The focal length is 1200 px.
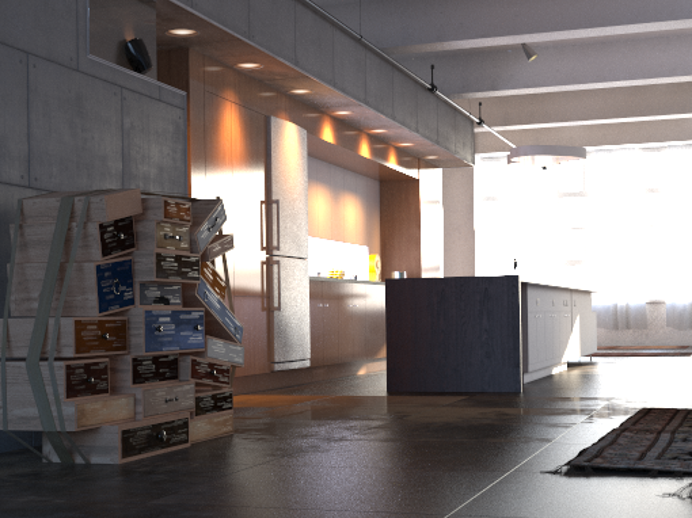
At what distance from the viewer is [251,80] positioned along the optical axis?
10395mm

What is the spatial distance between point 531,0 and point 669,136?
8.71 m

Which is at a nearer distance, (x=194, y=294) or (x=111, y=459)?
(x=111, y=459)

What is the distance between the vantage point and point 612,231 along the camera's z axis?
23.2m

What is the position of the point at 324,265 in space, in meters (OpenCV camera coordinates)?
(-0.26, 0.08, 14.54)

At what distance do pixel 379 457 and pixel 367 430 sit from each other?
1304 mm

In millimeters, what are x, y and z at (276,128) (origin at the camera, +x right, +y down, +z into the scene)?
(-629, -1168, 10786)

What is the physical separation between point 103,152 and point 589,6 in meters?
6.72

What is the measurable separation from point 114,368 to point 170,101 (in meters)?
2.57

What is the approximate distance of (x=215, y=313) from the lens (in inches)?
257

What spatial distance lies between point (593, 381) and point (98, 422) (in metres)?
6.81

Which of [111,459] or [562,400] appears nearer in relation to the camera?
[111,459]

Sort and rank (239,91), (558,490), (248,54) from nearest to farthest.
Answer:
(558,490), (248,54), (239,91)

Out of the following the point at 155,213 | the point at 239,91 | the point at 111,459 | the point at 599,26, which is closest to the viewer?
the point at 111,459

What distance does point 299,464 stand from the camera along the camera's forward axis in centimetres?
519

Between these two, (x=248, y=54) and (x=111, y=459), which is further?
(x=248, y=54)

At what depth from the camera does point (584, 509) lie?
3896 millimetres

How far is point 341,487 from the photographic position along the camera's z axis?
176 inches

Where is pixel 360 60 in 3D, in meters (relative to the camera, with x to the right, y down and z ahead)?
(0.13, -1.93, 11.79)

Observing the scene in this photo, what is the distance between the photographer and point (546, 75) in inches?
597

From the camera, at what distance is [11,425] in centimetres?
520

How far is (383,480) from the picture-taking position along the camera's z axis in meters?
4.64

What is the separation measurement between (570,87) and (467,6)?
10.4ft
